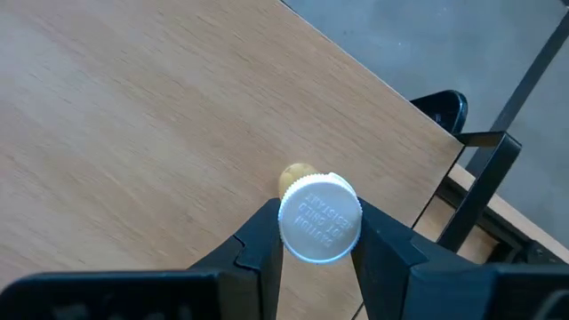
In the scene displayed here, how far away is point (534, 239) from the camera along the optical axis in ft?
1.040

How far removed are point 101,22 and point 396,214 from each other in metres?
0.174

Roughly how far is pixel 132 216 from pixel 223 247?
91 millimetres

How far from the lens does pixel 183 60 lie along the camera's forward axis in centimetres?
13.8

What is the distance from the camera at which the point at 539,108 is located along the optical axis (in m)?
0.934

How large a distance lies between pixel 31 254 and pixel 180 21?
0.420ft

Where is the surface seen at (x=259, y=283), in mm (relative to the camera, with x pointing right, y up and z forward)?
(-7, -25, 60)

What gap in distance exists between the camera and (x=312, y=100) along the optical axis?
0.147 metres

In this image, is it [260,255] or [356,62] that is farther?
[356,62]

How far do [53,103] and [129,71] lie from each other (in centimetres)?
3.6

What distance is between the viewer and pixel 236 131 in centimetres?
14.2

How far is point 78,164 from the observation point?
0.434ft

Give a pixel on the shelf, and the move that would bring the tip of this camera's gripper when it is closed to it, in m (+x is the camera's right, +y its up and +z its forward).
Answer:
(133, 116), offset (-0.085, 0.039, 0.026)

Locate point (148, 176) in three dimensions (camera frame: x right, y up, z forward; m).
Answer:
(-0.068, -0.008, 0.137)

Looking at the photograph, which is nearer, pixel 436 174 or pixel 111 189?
pixel 111 189

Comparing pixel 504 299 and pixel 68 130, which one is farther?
pixel 68 130

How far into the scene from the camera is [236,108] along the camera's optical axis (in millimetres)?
142

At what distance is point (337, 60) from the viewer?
14.8 centimetres
